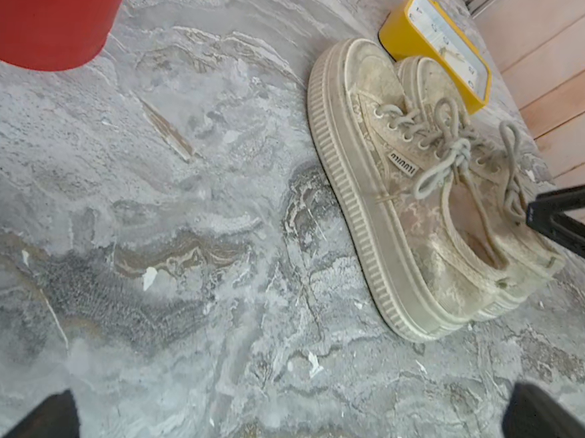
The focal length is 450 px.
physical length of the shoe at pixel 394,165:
23 cm
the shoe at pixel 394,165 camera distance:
35 cm
